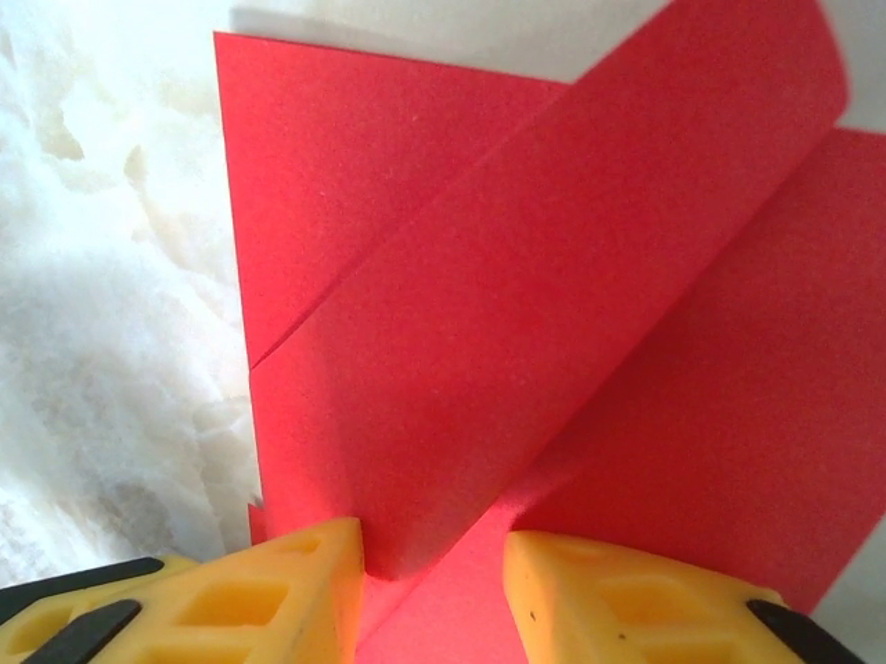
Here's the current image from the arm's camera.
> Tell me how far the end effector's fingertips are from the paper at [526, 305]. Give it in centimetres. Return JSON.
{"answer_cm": 4.8}
